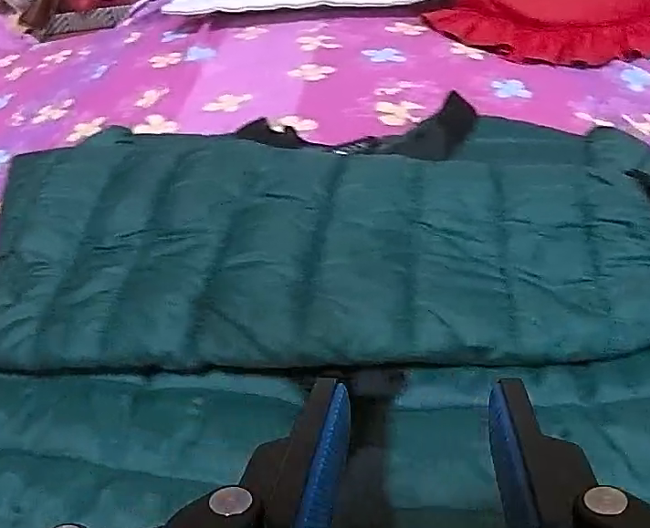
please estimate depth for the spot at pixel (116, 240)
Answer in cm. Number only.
30.3
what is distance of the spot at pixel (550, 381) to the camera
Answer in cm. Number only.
24.2
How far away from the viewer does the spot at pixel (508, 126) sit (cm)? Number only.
38.2
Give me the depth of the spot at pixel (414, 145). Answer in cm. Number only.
36.9
